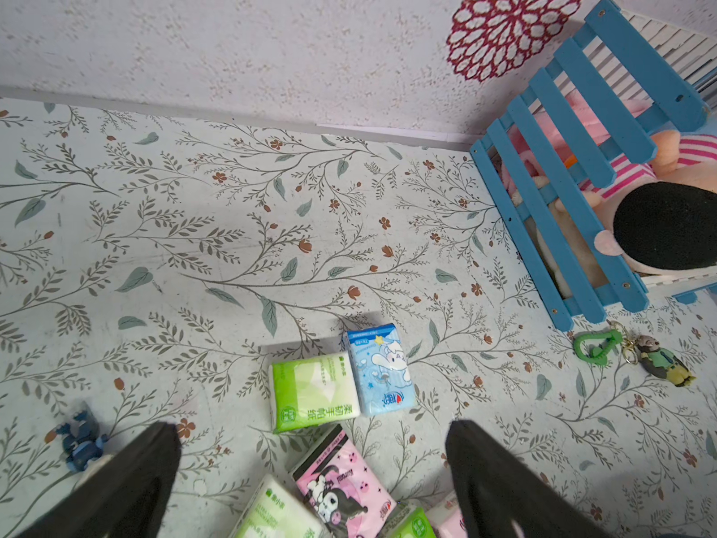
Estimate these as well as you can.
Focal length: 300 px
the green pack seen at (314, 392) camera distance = 26 centimeters
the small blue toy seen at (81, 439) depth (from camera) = 20 centimeters
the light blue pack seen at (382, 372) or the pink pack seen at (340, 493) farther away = The light blue pack
